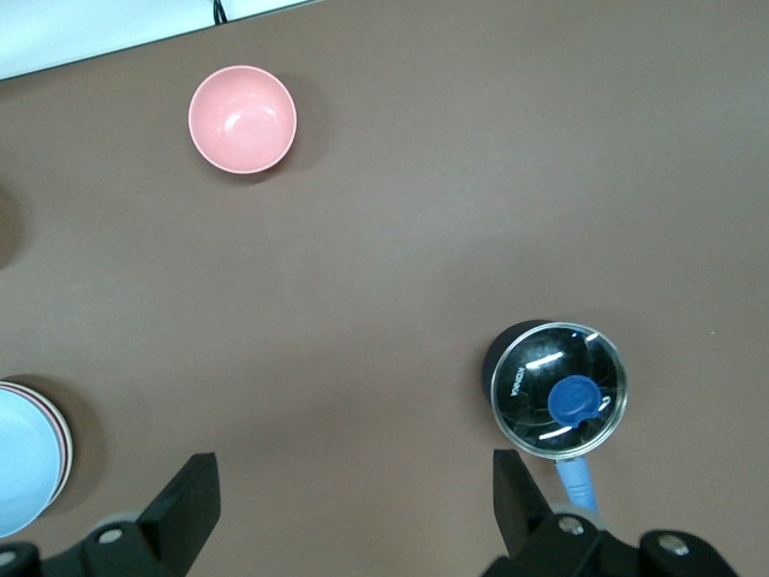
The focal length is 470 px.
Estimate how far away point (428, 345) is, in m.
0.655
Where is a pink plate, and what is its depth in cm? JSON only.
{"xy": [242, 107], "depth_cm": 62.9}
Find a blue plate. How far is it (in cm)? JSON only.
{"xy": [30, 453], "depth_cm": 62.8}
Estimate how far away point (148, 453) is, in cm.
65.8
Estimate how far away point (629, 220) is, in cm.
64.9
